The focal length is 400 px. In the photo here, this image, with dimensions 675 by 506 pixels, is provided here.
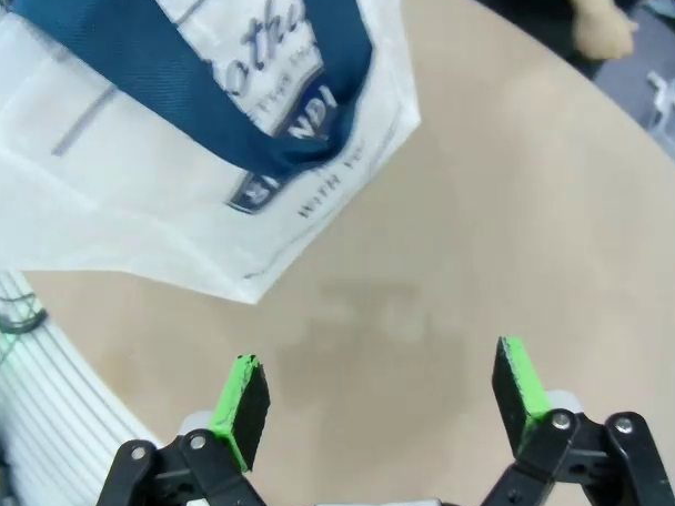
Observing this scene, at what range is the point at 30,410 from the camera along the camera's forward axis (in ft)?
1.459

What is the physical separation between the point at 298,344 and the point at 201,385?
98mm

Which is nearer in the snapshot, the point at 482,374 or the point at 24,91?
the point at 24,91

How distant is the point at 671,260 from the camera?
0.358m

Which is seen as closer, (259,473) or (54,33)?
(54,33)

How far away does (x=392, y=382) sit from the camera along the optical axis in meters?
0.341

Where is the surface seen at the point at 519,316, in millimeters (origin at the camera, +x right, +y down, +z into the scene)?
(171, 59, 350)

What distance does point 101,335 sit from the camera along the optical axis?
345 millimetres

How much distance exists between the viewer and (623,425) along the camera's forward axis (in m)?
0.072

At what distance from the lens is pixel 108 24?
0.333 ft

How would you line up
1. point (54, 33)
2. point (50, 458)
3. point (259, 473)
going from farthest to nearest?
point (50, 458)
point (259, 473)
point (54, 33)

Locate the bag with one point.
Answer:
[191, 132]

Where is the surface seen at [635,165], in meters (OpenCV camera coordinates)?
(0.351, -0.105, 0.376)

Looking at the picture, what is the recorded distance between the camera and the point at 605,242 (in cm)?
36.1

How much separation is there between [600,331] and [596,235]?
0.099 metres

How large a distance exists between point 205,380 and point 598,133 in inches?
19.37

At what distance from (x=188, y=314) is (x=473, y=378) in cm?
26.8

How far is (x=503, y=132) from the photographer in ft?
1.241
